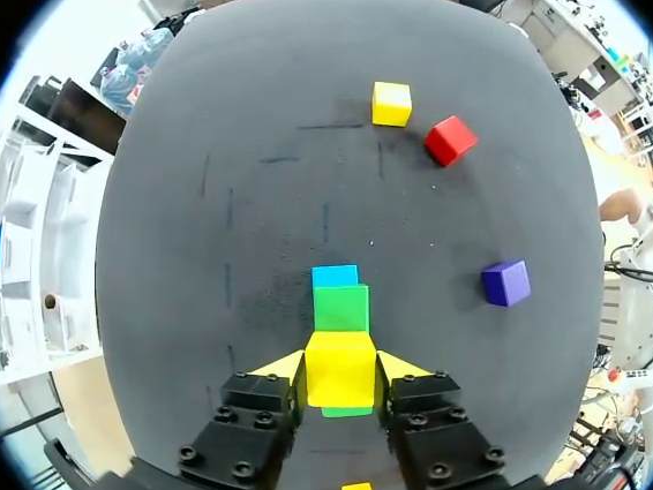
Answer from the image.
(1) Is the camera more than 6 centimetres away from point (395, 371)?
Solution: yes
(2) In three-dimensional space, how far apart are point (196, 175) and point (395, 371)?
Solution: ~23.1 centimetres
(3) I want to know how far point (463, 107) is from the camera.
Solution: ~20.0 centimetres
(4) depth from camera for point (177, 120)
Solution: ~22.1 centimetres
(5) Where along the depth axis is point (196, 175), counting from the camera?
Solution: ~20.8 centimetres
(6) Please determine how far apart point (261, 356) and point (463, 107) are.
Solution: ~31.5 centimetres
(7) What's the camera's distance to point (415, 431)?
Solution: ~5.1 centimetres
